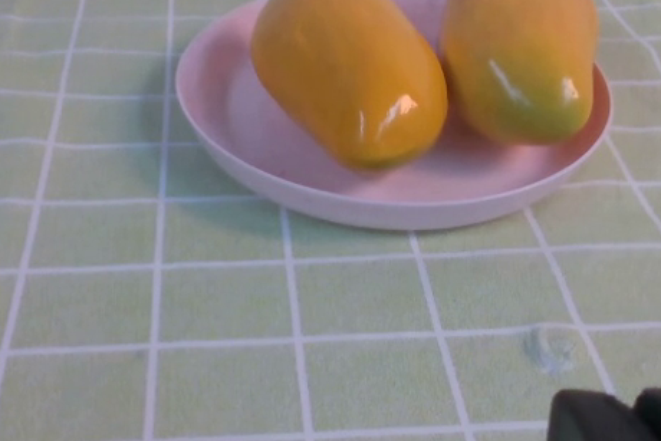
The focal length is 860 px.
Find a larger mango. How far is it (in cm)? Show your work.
Position in the image: (344, 62)
Edges: (299, 123), (405, 16)
Apparent size = √((405 − 299)² + (123 − 16)²) = 151 px
Physical size ≈ 6.3 cm
Depth = focal length × physical size / apparent size = 860 × 6.3 / 151 = 35.9 cm
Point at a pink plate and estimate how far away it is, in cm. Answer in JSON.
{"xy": [469, 180], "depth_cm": 35.5}
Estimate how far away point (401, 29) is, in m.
0.344
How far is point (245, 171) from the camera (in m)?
0.335
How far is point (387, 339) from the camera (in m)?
0.291
